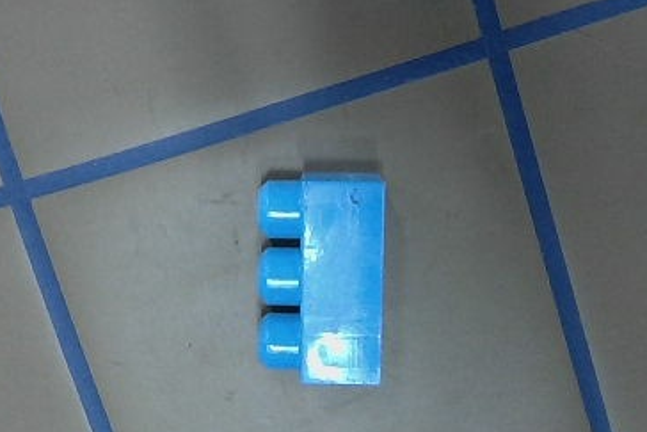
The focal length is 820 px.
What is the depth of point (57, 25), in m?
0.386
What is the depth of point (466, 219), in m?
0.400
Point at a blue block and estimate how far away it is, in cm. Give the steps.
Location: (327, 274)
Edge pixels: (321, 175), (321, 383)
Span in pixels = 383 - 175 = 208 px
True span: about 9.6 cm
Distance from the camera = focal length * true span / span in pixels = 820 * 9.6 / 208 = 37.8 cm
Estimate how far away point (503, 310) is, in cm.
40.6
